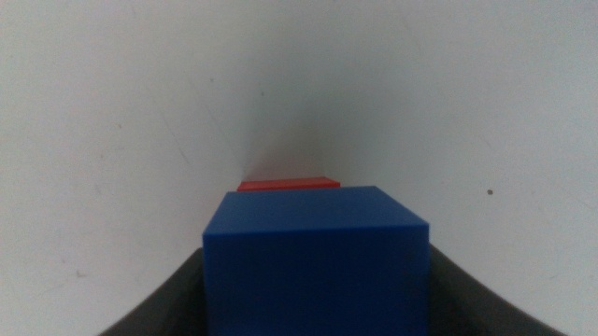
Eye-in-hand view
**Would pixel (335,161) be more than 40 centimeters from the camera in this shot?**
no

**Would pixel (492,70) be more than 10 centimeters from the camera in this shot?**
yes

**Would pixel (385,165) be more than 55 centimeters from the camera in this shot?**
no

